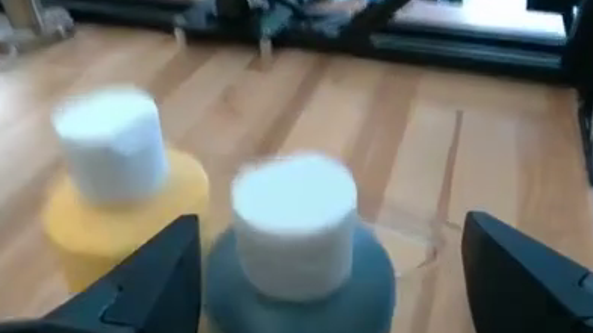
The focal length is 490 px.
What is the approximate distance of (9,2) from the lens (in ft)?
1.808

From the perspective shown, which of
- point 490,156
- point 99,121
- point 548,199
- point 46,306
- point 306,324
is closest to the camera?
point 306,324

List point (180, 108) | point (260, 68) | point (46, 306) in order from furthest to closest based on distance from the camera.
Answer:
point (260, 68) > point (180, 108) > point (46, 306)

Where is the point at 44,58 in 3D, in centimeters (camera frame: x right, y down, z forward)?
(-28.6, -12.3, 54.3)

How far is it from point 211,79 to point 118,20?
0.656ft

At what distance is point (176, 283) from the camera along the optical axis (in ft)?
0.256

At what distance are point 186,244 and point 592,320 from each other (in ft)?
0.204

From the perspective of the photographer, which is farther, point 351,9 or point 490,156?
point 351,9

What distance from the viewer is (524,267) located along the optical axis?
78mm

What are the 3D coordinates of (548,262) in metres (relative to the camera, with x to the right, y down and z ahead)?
(0.040, 0.015, 0.079)

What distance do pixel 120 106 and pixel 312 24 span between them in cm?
44.3

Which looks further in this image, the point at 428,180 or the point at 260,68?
the point at 260,68

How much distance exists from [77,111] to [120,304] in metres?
0.084

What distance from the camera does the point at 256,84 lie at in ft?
1.606

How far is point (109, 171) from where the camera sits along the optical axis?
0.130 meters

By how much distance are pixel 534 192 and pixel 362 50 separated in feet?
0.793

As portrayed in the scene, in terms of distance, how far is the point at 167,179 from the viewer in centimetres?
14.2

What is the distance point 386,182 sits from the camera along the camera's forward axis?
369 mm

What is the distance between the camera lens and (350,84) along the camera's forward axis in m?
0.488

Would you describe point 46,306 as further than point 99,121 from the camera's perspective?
Yes

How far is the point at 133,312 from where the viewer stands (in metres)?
0.063

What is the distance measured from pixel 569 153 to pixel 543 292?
37.3 centimetres

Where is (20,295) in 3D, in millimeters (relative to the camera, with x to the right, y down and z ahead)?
(-165, 77, 287)
